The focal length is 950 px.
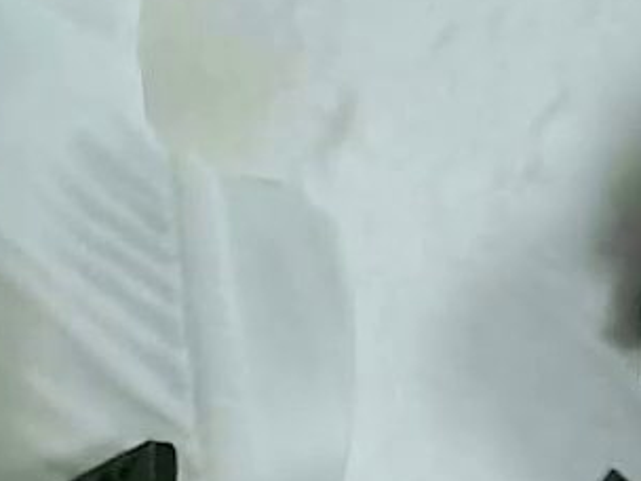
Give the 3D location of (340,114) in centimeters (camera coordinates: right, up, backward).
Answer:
(0.4, 2.7, -21.1)

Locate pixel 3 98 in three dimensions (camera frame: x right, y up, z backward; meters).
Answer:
(-0.064, 0.029, -0.192)

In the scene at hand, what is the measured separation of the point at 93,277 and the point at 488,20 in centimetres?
10.3

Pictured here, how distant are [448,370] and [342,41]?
2.98 inches

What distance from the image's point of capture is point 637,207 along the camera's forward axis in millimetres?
226

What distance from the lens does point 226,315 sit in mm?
203

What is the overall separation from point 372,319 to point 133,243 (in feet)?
0.18

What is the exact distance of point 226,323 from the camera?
0.665 ft

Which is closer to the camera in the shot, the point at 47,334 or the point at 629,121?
the point at 47,334

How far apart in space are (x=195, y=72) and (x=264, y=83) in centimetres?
1.5

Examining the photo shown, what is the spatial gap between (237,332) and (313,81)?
5.6cm

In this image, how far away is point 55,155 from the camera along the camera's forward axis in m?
0.20

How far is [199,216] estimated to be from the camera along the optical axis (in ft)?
0.66

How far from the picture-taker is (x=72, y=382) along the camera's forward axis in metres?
0.19

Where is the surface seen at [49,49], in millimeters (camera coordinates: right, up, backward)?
(-56, 39, -196)

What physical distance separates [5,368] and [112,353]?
22mm

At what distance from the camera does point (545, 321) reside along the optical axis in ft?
0.72

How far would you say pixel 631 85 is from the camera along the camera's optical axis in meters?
0.23

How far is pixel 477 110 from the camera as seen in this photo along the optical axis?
8.59 inches
